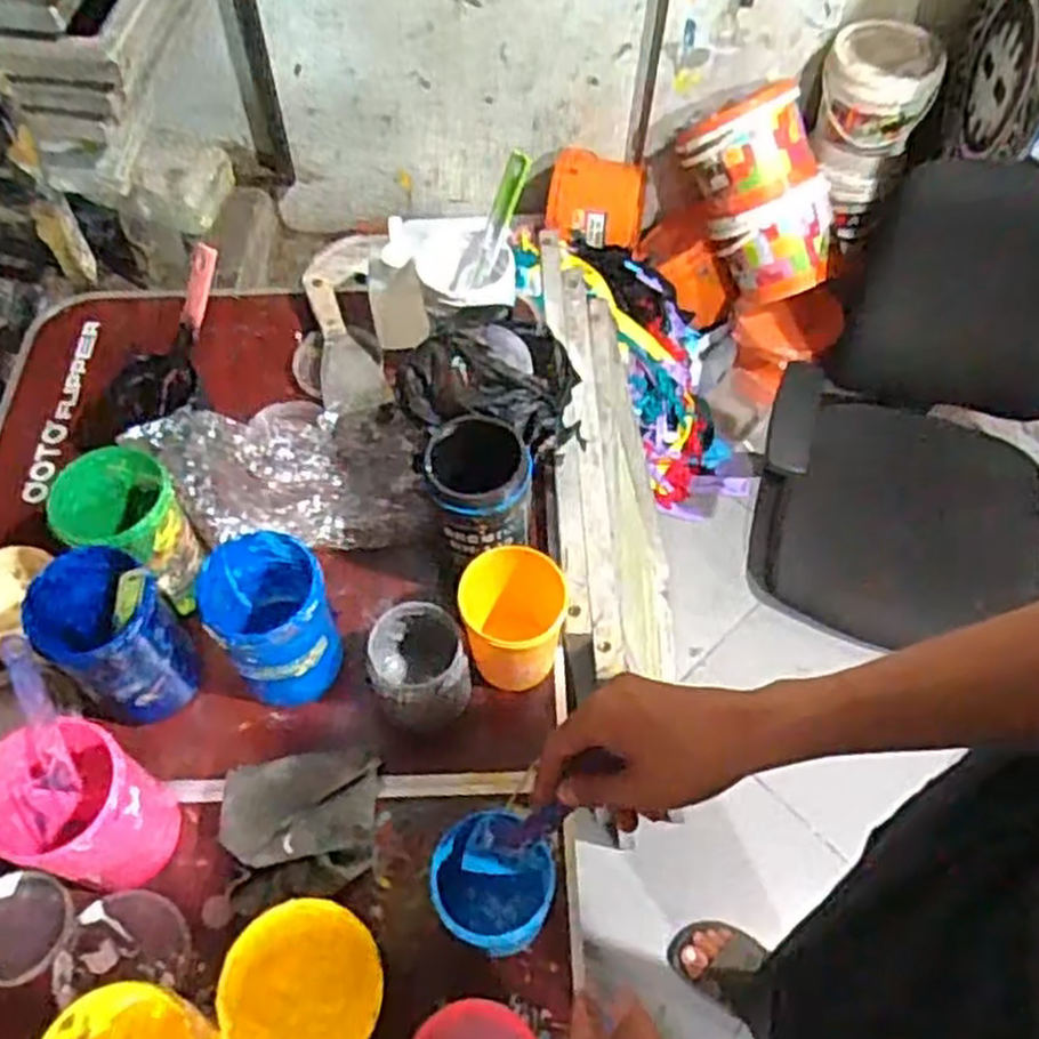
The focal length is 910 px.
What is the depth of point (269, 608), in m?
0.708
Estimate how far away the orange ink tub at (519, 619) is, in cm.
76.4
